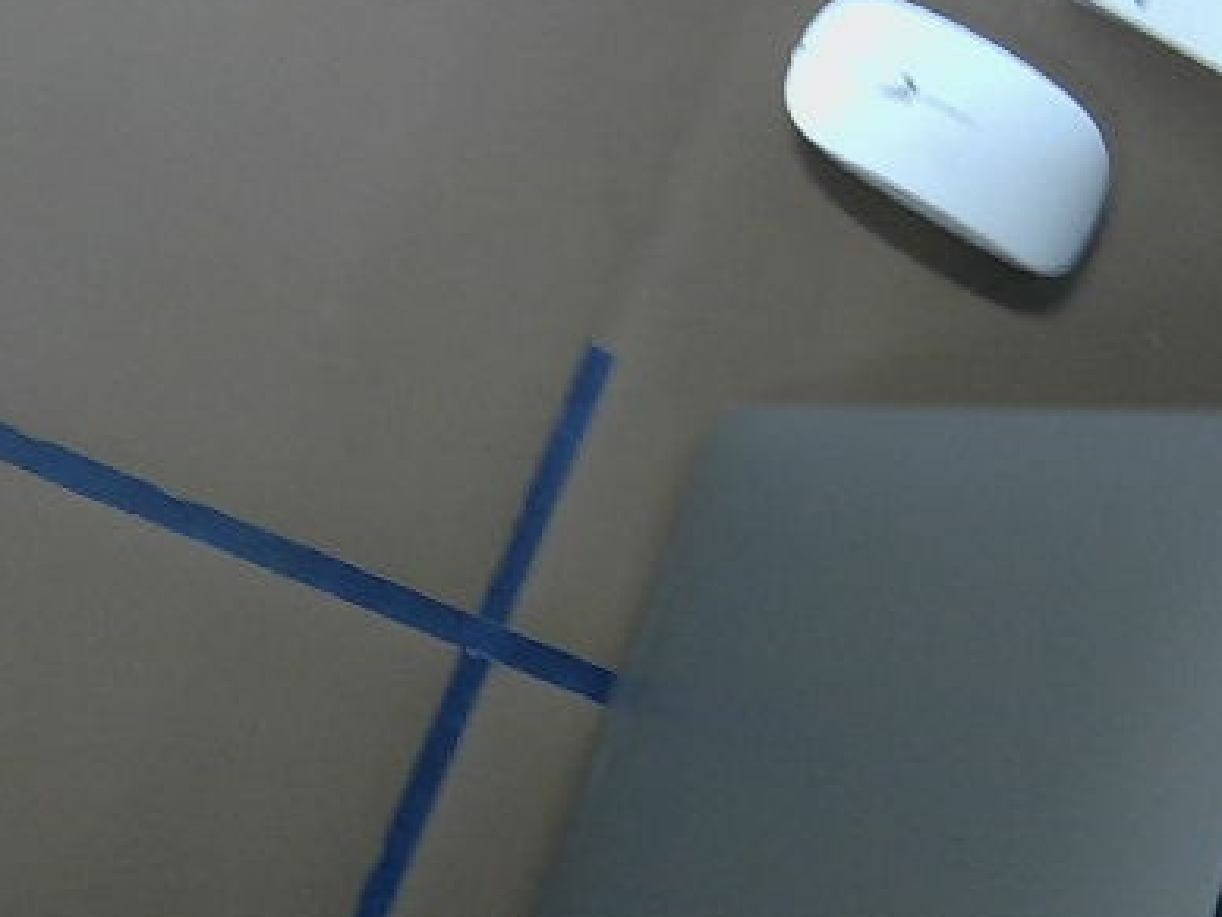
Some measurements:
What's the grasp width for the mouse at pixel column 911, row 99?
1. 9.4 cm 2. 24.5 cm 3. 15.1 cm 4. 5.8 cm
4. 5.8 cm
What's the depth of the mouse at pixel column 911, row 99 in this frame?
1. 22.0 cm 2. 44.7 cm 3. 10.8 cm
2. 44.7 cm
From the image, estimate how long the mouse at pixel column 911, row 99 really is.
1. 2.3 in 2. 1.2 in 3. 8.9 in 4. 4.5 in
4. 4.5 in
